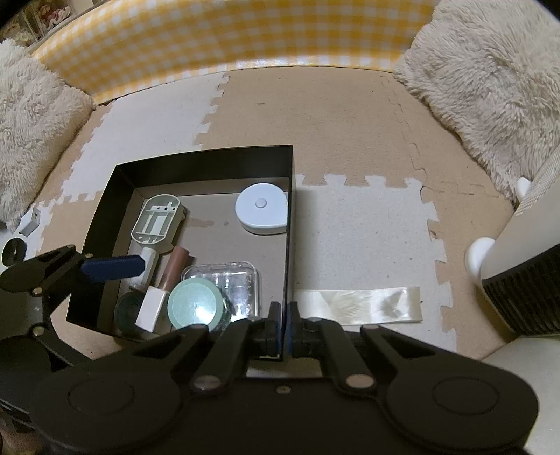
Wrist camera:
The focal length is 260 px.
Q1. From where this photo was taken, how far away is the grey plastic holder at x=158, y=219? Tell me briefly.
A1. 10.1 inches.

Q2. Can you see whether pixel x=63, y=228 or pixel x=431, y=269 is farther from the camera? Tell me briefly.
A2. Pixel x=63, y=228 is the more distant one.

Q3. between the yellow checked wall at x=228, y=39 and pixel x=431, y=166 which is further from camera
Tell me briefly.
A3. My answer is the yellow checked wall at x=228, y=39.

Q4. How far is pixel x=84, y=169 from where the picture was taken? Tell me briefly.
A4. 13.8 inches, roughly.

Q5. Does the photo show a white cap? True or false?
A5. True.

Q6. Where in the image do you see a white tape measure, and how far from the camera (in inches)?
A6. x=263, y=208, 9.9 inches

